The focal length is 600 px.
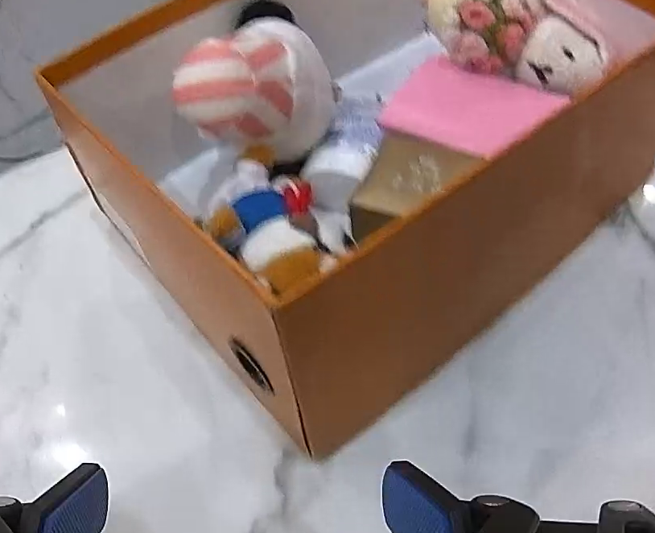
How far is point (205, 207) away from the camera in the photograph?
0.304 m

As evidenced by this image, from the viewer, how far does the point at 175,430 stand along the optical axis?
0.235 m

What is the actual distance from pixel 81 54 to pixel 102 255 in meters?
0.107

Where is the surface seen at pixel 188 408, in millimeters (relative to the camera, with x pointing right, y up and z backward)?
(-57, -58, -240)

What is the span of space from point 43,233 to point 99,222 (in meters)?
0.037

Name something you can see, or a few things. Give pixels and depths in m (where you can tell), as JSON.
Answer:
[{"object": "orange box", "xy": [449, 291]}, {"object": "pink sheet", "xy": [465, 106]}, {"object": "gold carton", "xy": [409, 179], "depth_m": 0.251}]

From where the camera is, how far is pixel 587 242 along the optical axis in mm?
311

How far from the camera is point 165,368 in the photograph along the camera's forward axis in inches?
9.90

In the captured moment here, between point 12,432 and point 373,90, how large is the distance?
0.899ft

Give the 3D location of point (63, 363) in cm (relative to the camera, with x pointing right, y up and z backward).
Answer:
(-12.2, -4.4, -25.9)

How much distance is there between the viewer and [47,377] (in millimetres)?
254

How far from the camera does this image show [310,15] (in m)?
0.320

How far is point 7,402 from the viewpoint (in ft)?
0.814

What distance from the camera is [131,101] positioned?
0.277m
